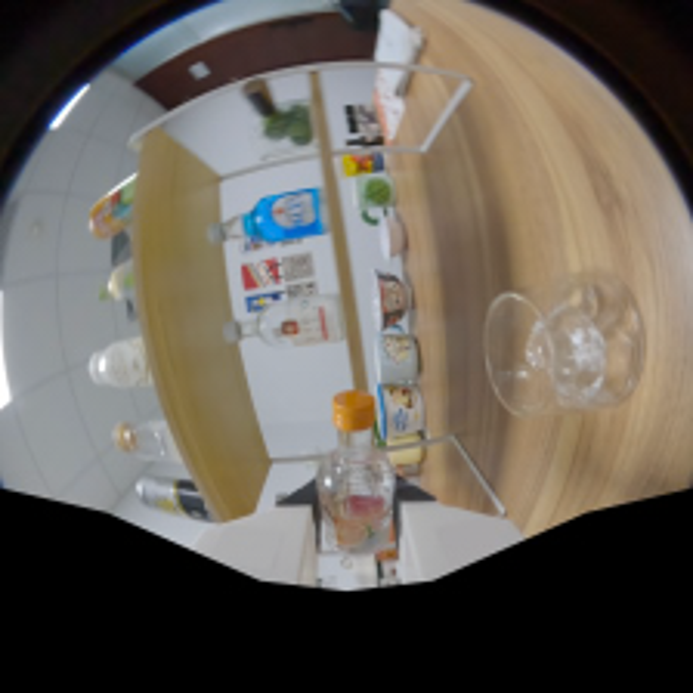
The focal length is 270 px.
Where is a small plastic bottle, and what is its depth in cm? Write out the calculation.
Pixel: (307, 320)
Edges: (279, 300), (286, 346)
Size in the image = sqrt((286 - 279)**2 + (346 - 300)**2) = 47 px
Physical size ~ 3.6 cm
Distance from the camera = focal length * physical size / size in the image = 270 * 3.6 / 47 = 20.7 cm
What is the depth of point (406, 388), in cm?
63.6
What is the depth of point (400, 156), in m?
0.449
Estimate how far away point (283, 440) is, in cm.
195.9
